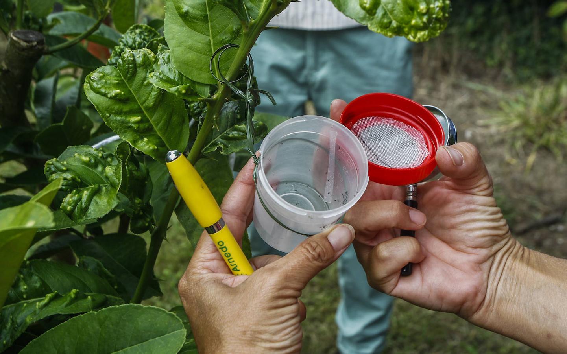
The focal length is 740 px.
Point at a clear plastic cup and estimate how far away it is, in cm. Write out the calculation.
Pixel: (307, 179)
Edge pixels: (269, 244), (338, 123)
Apparent size = √((338 - 269)² + (244 - 123)²) = 139 px
Real size ≈ 8.7 cm
Distance from the camera = focal length × real size / apparent size = 740 × 8.7 / 139 = 46.3 cm
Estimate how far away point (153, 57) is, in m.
0.403
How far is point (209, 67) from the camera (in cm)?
39.8
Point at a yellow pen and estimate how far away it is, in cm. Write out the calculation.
Pixel: (206, 211)
Edge pixels: (169, 151), (246, 275)
Apparent size = √((246 - 169)² + (275 - 151)²) = 146 px
Real size ≈ 8.2 cm
Distance from the camera = focal length × real size / apparent size = 740 × 8.2 / 146 = 41.6 cm
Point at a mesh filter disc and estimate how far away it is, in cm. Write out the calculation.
Pixel: (390, 142)
Edge pixels: (353, 126), (426, 157)
Apparent size = √((426 - 353)² + (157 - 126)²) = 79 px
Real size ≈ 5.3 cm
Distance from the camera = focal length × real size / apparent size = 740 × 5.3 / 79 = 49.6 cm
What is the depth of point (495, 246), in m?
0.529
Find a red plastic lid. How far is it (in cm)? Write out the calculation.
Pixel: (399, 119)
Edge pixels: (363, 95), (431, 171)
Apparent size = √((431 - 363)² + (171 - 95)²) = 102 px
Real size ≈ 6.7 cm
Distance from the camera = focal length × real size / apparent size = 740 × 6.7 / 102 = 48.6 cm
